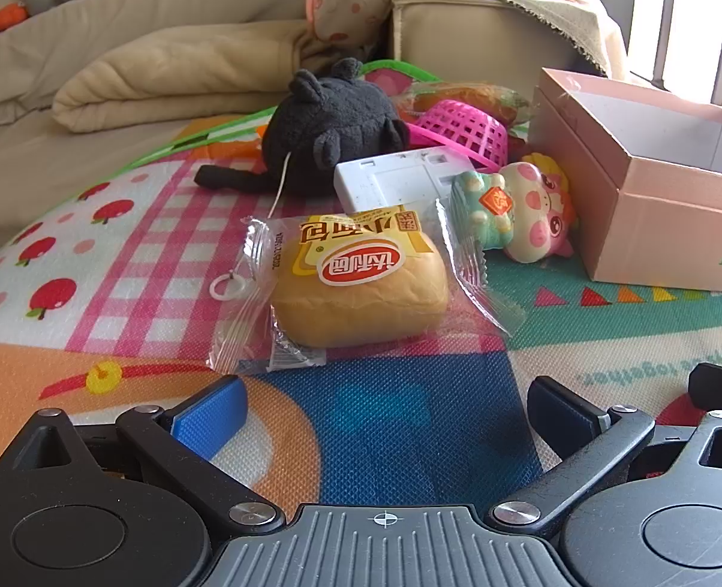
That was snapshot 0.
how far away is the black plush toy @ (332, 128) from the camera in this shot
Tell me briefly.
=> Looks like 9.1 in.
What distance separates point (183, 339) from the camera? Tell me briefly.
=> About 7.1 in from the camera.
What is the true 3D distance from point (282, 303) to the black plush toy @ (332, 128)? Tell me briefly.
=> Somewhere around 4.6 in.
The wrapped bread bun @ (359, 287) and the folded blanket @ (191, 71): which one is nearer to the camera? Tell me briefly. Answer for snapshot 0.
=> The wrapped bread bun is the nearer one.
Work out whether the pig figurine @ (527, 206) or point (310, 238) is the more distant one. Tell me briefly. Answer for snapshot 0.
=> Probably the pig figurine @ (527, 206).
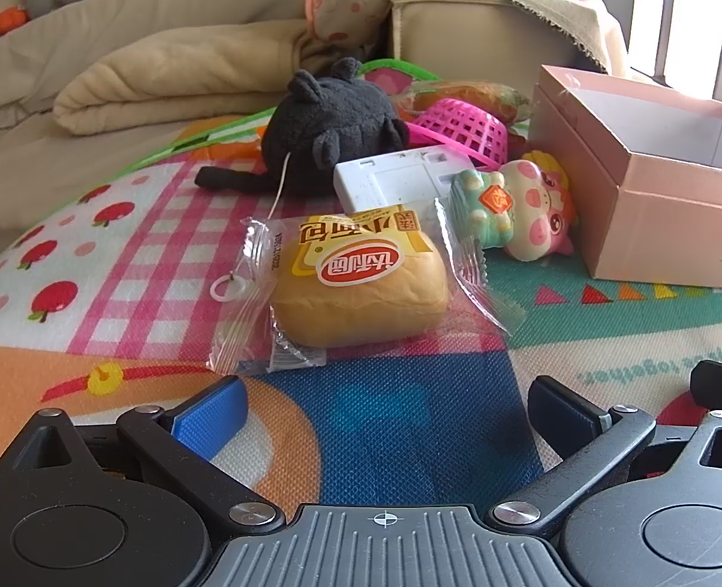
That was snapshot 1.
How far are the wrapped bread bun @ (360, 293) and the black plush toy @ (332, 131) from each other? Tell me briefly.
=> Around 4.5 in, point to point.
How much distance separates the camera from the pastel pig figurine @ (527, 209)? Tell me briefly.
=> Close to 7.7 in.
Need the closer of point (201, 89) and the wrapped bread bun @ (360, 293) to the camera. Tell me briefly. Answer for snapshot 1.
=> The wrapped bread bun @ (360, 293).
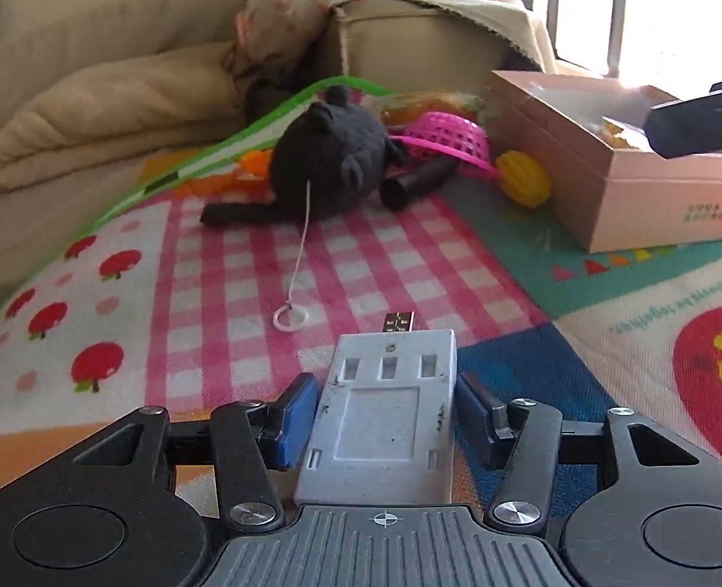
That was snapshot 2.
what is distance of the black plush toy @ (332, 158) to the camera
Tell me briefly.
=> The camera is 9.7 in from the black plush toy @ (332, 158).
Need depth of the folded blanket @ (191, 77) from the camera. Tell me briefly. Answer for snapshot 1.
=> Roughly 22.3 in.
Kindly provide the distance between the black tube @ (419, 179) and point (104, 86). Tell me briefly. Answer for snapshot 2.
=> I'd say 21.6 in.
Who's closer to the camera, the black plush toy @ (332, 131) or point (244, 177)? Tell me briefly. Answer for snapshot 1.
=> The black plush toy @ (332, 131).
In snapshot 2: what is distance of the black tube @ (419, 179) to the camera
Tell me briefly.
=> Looks like 11.3 in.
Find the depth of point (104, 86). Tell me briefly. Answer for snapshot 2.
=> 21.4 in.
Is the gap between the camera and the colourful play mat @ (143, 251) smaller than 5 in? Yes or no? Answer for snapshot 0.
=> no
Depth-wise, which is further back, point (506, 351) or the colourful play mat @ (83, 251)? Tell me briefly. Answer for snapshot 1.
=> The colourful play mat @ (83, 251) sits farther back.
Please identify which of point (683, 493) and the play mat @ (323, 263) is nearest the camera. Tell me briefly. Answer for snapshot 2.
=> The closer one is point (683, 493).
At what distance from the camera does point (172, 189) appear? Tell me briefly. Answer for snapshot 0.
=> 11.2 in.
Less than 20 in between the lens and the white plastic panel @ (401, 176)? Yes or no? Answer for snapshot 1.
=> yes
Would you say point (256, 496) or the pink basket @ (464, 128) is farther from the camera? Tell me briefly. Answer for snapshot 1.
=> That's the pink basket @ (464, 128).
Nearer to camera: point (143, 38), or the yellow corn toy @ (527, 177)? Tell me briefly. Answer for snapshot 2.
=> Closer: the yellow corn toy @ (527, 177)
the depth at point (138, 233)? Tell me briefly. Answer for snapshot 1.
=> I'd estimate 9.6 in.
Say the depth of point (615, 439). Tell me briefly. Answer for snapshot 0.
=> Roughly 3.1 in.
